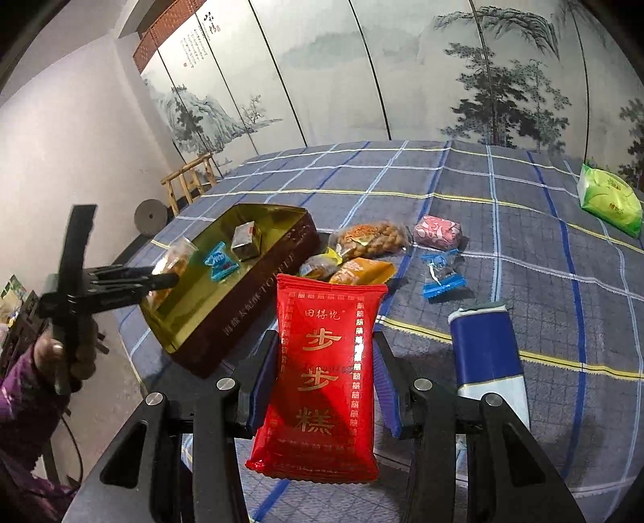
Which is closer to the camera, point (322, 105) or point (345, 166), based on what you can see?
point (345, 166)

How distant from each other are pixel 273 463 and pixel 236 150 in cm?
193.9

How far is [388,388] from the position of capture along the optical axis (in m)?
0.078

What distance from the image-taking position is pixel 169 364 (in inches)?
9.99

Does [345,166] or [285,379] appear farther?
[345,166]

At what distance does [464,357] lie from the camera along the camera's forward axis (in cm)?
15.6

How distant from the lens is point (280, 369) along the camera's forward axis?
0.102 m

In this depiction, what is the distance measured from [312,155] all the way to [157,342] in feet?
1.936

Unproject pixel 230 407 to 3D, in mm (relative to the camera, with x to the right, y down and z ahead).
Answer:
(-30, 43, 67)

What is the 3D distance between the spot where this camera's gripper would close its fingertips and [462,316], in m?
0.125

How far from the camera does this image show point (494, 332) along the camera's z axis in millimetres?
159

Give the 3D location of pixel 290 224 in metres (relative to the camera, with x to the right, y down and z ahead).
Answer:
(-0.048, -0.070, 0.354)

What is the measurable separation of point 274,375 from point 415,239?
23.2cm

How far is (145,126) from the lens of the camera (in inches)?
82.98

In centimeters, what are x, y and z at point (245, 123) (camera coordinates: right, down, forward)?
(-52.6, -101.0, 139.6)

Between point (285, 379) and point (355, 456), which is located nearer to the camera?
point (355, 456)

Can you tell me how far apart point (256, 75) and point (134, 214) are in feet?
7.804

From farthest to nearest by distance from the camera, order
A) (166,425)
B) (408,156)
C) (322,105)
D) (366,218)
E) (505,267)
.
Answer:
(322,105)
(408,156)
(366,218)
(505,267)
(166,425)

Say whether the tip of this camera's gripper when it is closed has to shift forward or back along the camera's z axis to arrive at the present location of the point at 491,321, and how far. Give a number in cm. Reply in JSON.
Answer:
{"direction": "forward", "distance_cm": 3.6}

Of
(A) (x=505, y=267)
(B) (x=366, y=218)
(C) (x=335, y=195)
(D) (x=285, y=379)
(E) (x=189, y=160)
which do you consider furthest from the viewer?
(E) (x=189, y=160)

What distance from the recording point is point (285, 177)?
556 millimetres

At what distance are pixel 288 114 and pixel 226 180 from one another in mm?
740

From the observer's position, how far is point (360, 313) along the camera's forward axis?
11.6 cm

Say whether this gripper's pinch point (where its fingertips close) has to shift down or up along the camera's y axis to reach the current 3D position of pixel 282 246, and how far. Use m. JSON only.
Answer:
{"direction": "up", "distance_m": 0.066}

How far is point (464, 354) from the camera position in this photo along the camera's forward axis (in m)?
0.158

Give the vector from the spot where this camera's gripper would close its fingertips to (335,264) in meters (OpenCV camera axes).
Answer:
(0.012, -0.045, 0.135)

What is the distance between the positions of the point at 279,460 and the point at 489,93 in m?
1.145
